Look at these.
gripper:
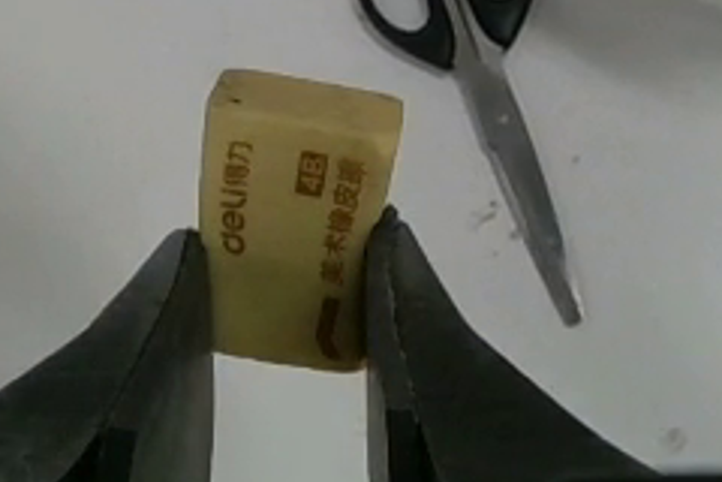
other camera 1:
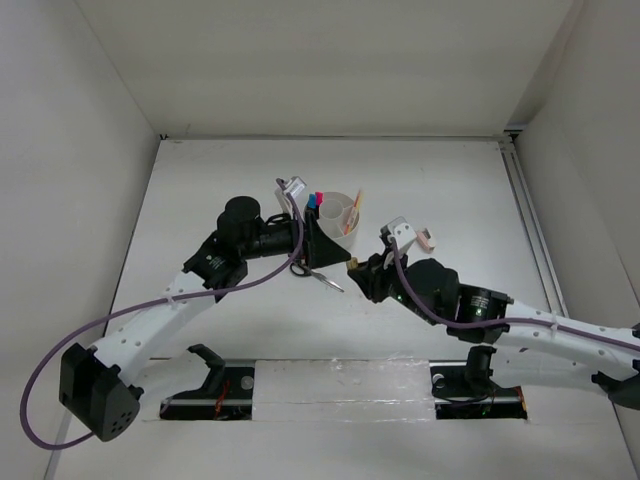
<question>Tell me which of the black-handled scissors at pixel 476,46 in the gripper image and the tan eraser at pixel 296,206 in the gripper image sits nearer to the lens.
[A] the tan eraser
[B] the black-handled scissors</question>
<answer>A</answer>
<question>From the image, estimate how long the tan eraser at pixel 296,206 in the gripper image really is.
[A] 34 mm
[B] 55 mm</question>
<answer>A</answer>
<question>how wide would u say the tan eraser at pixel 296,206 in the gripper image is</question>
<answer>20 mm.</answer>
